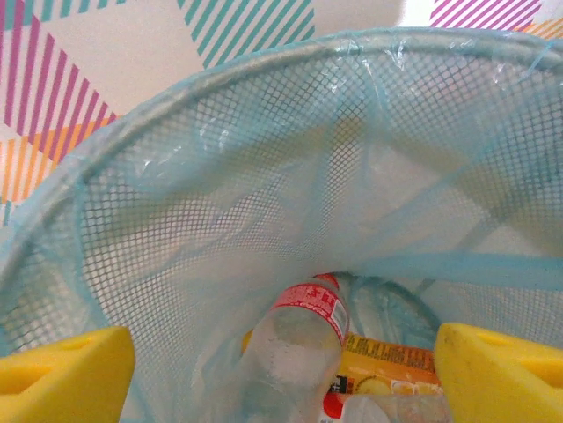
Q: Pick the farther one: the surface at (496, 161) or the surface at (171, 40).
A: the surface at (171, 40)
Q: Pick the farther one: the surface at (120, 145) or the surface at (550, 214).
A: the surface at (550, 214)
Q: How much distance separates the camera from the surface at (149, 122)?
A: about 131 millimeters
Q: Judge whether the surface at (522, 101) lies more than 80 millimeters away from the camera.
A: yes
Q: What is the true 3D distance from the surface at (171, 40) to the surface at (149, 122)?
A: about 143 millimeters
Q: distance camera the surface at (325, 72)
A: about 140 millimeters
